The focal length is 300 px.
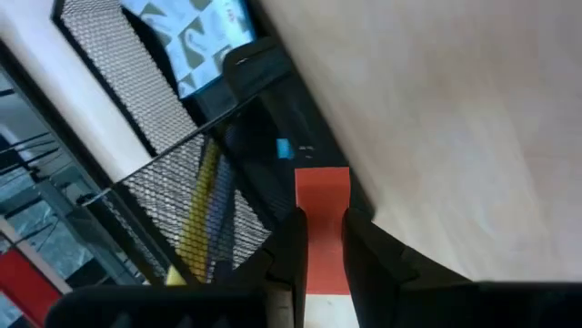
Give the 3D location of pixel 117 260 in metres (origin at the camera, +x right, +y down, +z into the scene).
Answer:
(-1.369, 0.724, 2.275)

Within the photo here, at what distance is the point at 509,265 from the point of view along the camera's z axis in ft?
0.52

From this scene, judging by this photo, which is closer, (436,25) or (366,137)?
(436,25)

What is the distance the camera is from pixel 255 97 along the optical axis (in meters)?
0.14

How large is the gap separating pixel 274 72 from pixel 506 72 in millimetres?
102

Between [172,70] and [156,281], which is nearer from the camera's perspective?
[156,281]

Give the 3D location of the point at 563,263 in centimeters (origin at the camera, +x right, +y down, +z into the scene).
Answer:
(13.2, 4.7, 14.2)

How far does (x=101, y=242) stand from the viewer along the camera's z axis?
1850 millimetres

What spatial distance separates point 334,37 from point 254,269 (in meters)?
0.12

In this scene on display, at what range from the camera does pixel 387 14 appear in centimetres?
12.9

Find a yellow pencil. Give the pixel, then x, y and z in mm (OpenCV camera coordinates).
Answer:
(195, 229), at (-53, 34, 160)

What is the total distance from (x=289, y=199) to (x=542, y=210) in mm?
136

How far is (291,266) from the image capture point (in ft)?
0.21

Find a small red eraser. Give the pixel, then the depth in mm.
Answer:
[323, 195], 102 mm

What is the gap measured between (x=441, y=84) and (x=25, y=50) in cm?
43.9

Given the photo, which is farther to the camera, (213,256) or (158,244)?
(213,256)

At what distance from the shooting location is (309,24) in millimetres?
149

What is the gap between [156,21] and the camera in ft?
0.63

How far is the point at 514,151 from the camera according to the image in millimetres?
130
